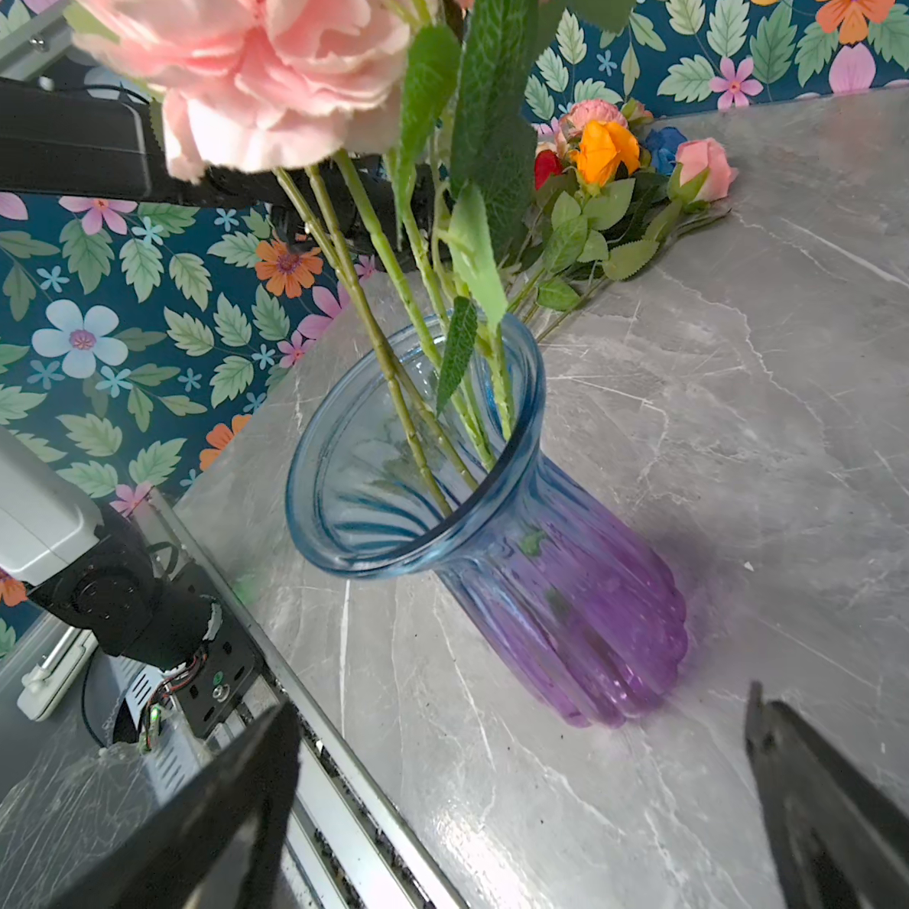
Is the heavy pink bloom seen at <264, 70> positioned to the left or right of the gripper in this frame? left
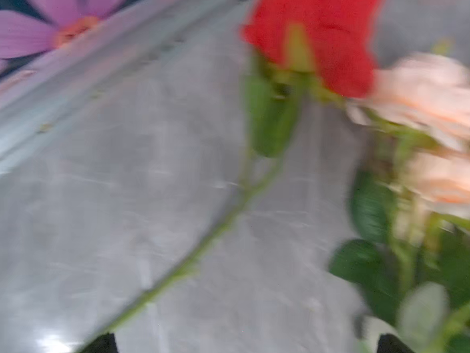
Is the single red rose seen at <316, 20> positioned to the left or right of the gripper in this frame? right
